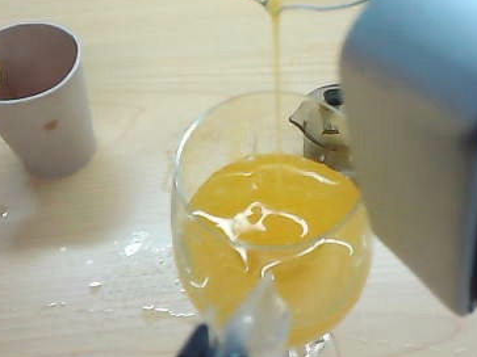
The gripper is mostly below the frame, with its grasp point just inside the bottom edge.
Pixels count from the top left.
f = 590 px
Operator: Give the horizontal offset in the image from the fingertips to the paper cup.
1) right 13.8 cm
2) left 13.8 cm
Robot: 2
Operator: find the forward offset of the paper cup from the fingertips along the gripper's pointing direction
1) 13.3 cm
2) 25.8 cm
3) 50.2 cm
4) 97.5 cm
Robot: 2
